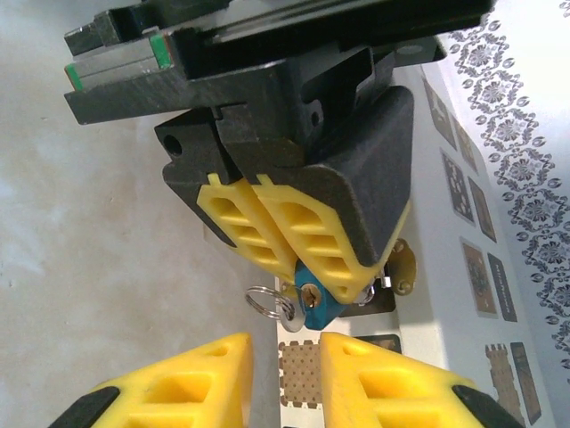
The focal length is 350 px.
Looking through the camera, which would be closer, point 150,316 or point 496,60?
point 150,316

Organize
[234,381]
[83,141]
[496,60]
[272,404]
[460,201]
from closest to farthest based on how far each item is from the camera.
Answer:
1. [234,381]
2. [83,141]
3. [272,404]
4. [460,201]
5. [496,60]

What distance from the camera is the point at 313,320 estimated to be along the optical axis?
0.116 metres

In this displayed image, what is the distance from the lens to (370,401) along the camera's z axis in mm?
60

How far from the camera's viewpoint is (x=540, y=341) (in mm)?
487

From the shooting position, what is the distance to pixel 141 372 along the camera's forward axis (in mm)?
70

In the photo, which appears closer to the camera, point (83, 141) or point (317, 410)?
point (317, 410)

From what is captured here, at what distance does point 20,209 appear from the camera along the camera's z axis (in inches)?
5.14

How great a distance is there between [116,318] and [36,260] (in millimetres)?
37

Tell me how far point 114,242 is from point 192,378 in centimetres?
9.9

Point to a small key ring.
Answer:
(264,301)

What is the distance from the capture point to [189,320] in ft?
0.537

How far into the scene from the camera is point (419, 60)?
0.492 ft

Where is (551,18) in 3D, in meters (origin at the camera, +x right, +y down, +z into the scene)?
(0.349, -0.261, 0.455)

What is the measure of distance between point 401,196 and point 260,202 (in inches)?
1.65

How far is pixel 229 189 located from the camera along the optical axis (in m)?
0.089

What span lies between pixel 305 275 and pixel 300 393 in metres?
0.058

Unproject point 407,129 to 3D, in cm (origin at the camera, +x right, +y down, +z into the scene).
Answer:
(3.6, -2.6, 10.3)
